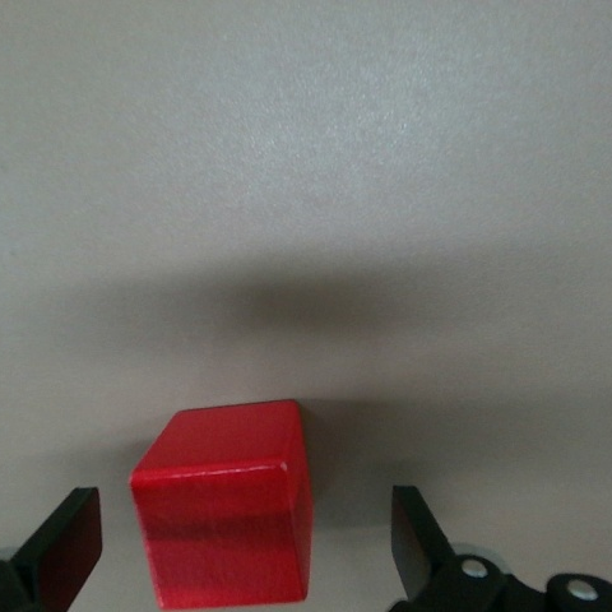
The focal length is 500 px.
<question>Give the end-effector-frame move to the red block, all three parts. (Unit: cm) No need to be exact. Write numbers in words.</question>
<answer>Left one centimetre, then up one centimetre, then back two centimetres</answer>
